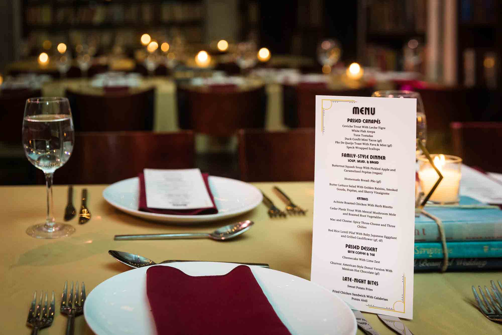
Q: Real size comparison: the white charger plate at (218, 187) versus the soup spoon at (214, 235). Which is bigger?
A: The white charger plate comes out bigger.
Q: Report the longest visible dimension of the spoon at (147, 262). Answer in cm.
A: I'd guess 20.3 centimeters.
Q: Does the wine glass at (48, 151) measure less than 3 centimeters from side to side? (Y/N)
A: N.
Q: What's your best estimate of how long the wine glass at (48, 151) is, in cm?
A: It's 19.6 centimeters long.
